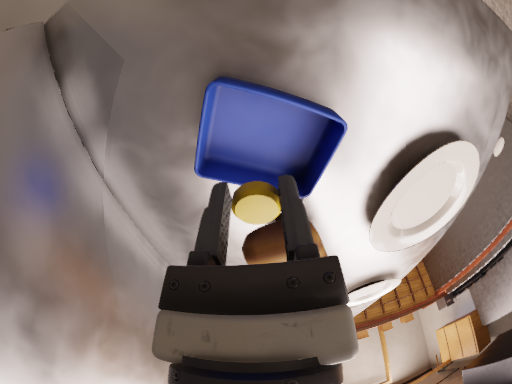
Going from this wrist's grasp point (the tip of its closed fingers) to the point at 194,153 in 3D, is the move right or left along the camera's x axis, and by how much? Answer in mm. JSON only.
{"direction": "left", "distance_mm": 70}

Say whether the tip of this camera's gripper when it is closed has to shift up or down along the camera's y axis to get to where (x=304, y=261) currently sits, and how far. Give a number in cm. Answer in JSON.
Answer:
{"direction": "down", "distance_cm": 2.8}

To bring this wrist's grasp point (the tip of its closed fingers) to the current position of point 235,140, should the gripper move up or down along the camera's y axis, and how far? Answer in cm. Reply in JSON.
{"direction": "up", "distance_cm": 5.2}

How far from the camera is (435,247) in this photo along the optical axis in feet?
7.536

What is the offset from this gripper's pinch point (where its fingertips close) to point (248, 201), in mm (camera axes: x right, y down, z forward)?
(-4, 9, -1)

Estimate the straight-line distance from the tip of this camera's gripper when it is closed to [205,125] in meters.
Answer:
0.083

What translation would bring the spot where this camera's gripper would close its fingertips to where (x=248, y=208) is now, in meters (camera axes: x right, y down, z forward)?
(-0.004, 0.014, 0.003)

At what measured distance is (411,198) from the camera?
0.864 ft

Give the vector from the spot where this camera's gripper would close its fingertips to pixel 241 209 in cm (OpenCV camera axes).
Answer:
(-0.9, 1.5, 0.4)

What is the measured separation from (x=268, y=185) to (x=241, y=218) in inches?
1.25

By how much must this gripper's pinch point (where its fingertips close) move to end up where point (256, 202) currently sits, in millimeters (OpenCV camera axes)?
(2, 10, -1)

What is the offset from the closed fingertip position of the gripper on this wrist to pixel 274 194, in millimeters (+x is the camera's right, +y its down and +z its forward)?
(14, 4, -2)

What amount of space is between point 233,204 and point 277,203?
3.0 cm

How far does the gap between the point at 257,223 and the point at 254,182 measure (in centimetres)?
3.3

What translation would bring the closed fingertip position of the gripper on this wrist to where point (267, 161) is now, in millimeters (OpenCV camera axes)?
(15, -32, 89)

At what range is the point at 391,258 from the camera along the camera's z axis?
426 mm

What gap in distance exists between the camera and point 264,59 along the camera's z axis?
0.148 meters

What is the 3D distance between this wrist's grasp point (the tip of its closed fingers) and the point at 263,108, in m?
0.093

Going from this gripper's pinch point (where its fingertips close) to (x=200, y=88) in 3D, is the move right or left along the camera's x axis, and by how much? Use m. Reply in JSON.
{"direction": "left", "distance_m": 0.053}

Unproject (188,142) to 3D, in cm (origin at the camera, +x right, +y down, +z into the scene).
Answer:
(-7.6, -5.6, 20.5)
